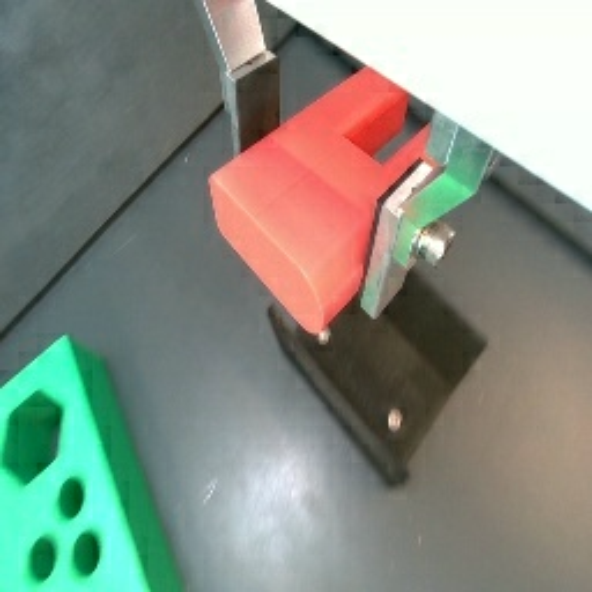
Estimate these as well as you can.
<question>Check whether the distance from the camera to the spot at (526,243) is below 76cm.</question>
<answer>yes</answer>
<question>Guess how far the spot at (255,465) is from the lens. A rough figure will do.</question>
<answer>29cm</answer>
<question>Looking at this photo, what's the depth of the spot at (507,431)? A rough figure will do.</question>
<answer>28cm</answer>
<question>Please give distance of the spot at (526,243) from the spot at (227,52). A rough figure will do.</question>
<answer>30cm</answer>
